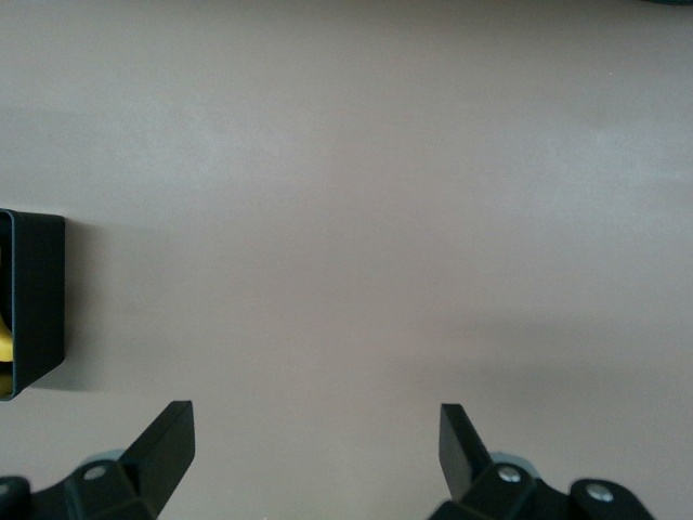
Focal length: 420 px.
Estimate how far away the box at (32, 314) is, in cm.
53.4
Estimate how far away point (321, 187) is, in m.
0.58
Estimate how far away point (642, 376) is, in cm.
60.3
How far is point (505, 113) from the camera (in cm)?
56.9
